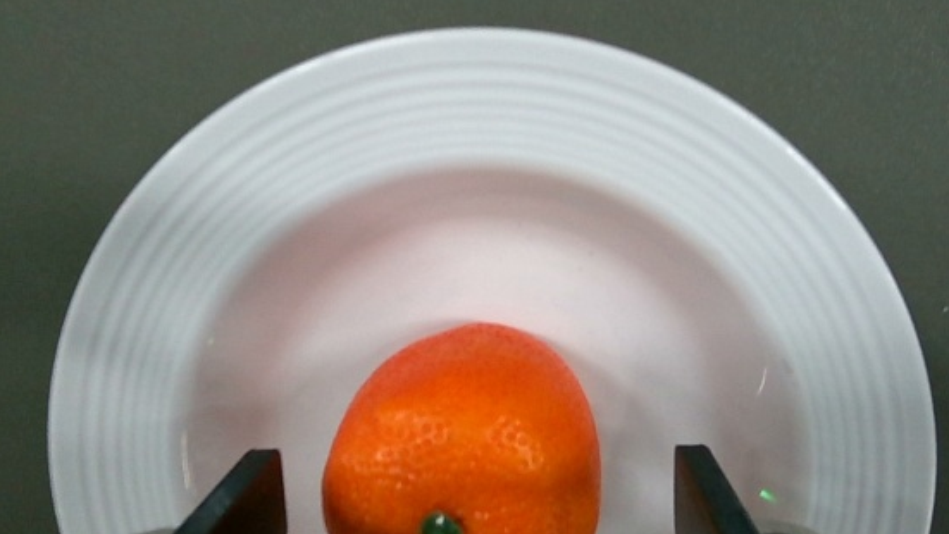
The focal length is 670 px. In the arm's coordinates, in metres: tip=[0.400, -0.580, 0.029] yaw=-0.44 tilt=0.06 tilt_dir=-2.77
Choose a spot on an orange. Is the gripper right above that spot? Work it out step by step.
Orange: at (462, 471)
Going straight down, the gripper lands at: (481, 490)
Gap right in the picture ~ 0.000 m
Gap up in the picture ~ 0.020 m
Picture right, in the arm's axes = (cos(yaw), sin(yaw)) = (cos(-0.44), sin(-0.44)) = (0.905, -0.426)
Picture up, in the arm's axes = (-sin(yaw), cos(yaw)) = (0.426, 0.905)
Move = gap right * picture right + gap up * picture up = 0.000 * (0.905, -0.426) + 0.020 * (0.426, 0.905) = (0.009, 0.018) m
New position = tip + move = (0.400, -0.580) + (0.009, 0.018) = (0.409, -0.562) m
Distance to move = sqrt(0.009**2 + 0.018**2) = 0.02012 m
Lined up (within 0.02 m)? 0.02012 >= 0.02, so no
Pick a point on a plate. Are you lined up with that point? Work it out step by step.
Plate: at (409, 186)
Going straight down, the gripper lands at: (481, 490)
Gap right in the picture ~ -0.017 m
Gap up in the picture ~ 0.075 m
Picture right, in the arm's axes = (cos(yaw), sin(yaw)) = (cos(-0.44), sin(-0.44)) = (0.905, -0.426)
Picture up, in the arm's axes = (-sin(yaw), cos(yaw)) = (0.426, 0.905)
Move = gap right * picture right + gap up * picture up = -0.017 * (0.905, -0.426) + 0.075 * (0.426, 0.905) = (0.017, 0.075) m
New position = tip + move = (0.400, -0.580) + (0.017, 0.075) = (0.417, -0.505) m
Distance to move = sqrt(0.017**2 + 0.075**2) = 0.077 m
Lined up (within 0.02 m)? 0.077 >= 0.02, so no
